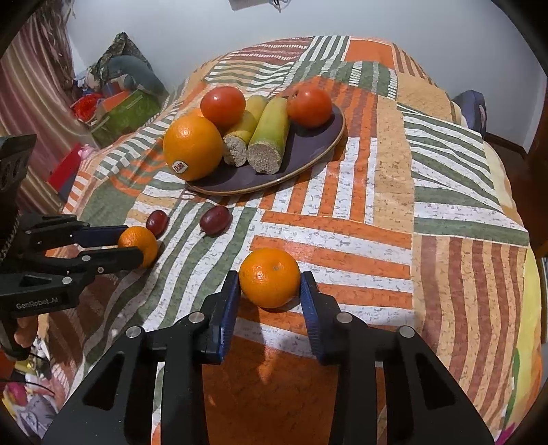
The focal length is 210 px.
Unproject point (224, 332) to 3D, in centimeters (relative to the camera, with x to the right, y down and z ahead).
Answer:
(-1.7, 4.0, 7.3)

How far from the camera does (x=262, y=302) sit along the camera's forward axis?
4.17 inches

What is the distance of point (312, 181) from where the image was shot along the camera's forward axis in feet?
0.560

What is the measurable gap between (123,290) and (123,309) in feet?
0.067

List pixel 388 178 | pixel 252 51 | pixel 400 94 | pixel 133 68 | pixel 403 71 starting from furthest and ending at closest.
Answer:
1. pixel 133 68
2. pixel 252 51
3. pixel 403 71
4. pixel 400 94
5. pixel 388 178

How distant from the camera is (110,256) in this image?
0.121 m

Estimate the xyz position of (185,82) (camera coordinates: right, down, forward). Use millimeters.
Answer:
(-237, -417, 472)

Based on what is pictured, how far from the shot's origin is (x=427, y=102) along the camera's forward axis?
24.3 centimetres

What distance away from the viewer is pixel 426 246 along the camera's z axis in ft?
0.394

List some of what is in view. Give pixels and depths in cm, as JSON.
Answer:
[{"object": "dark plate", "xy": [308, 151], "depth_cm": 18.1}, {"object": "mandarin", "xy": [139, 245], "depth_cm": 15.2}]

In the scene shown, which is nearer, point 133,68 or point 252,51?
point 252,51

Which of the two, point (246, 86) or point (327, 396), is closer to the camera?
point (327, 396)

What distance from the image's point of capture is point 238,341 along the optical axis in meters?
0.109

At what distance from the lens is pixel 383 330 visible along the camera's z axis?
0.067 meters

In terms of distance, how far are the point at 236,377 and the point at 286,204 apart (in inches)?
5.02

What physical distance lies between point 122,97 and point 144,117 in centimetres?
24.9

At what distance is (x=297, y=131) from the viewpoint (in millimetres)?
217

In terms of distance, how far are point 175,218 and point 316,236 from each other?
0.441ft
